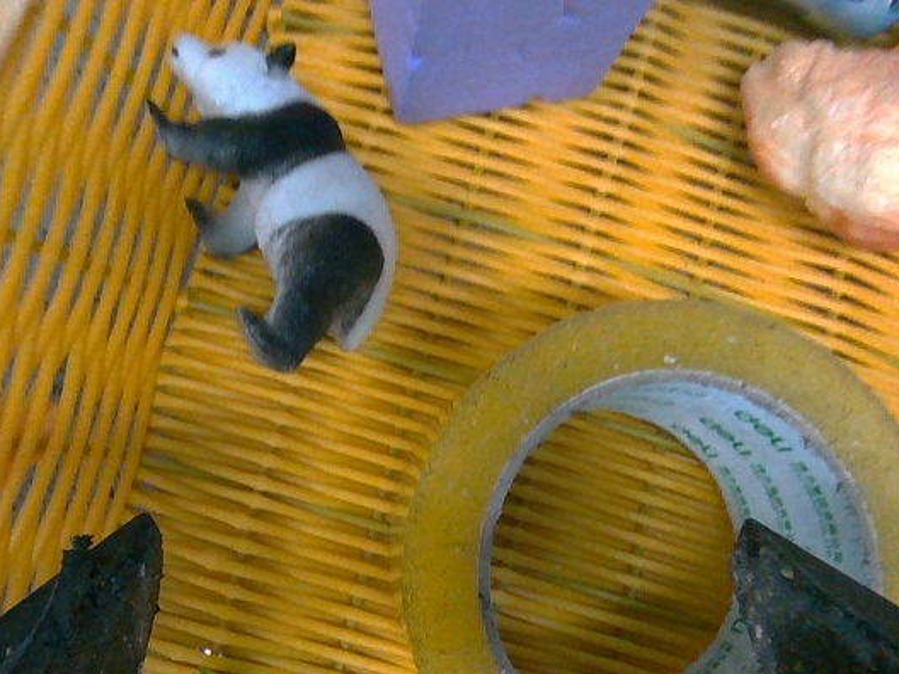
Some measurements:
The tape near (807, 455): how far in front of the fingers, along the direction the hand points? Answer in a sentence.
Answer:
Ignoring sideways offset, the tape near (807, 455) is ahead of the fingertips along the tool axis by 1.5 in.
Would the tool's pointing direction hit within 2 in of the tape near (807, 455)?
Answer:
No.
